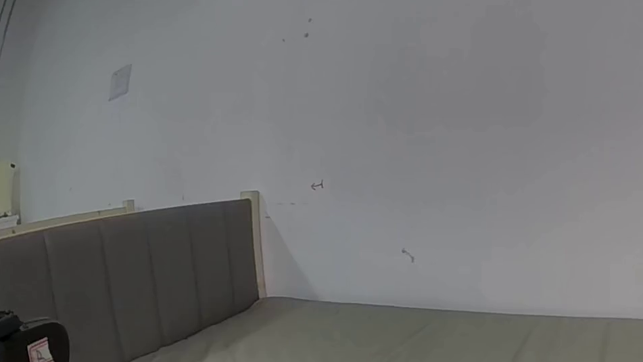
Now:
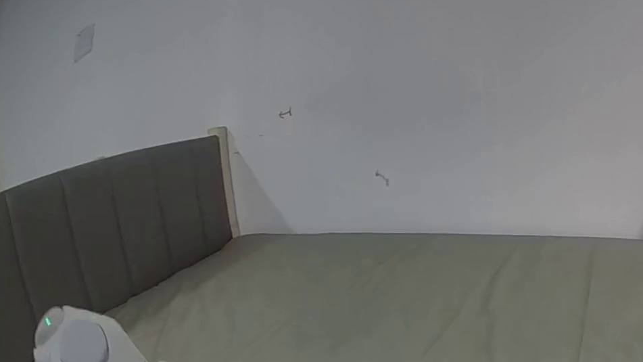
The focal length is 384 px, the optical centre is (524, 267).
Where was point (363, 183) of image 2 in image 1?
[389, 257]
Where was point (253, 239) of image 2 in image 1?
[280, 301]
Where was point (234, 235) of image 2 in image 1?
[261, 295]
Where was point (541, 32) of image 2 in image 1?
[561, 122]
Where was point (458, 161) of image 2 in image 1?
[481, 243]
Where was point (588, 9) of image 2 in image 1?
[605, 100]
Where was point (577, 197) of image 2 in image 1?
[591, 280]
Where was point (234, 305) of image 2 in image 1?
out of view
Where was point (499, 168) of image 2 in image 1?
[519, 250]
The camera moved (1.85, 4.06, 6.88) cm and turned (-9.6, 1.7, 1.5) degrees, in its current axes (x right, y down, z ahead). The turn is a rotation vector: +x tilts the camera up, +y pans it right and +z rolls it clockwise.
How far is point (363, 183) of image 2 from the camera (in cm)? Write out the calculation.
Same point in image 1: (389, 257)
Lens distortion: too large to triangulate
Depth: about 109.7 cm
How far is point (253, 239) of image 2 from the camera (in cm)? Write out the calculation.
Same point in image 1: (280, 301)
Lens distortion: too large to triangulate
Depth: about 106.8 cm
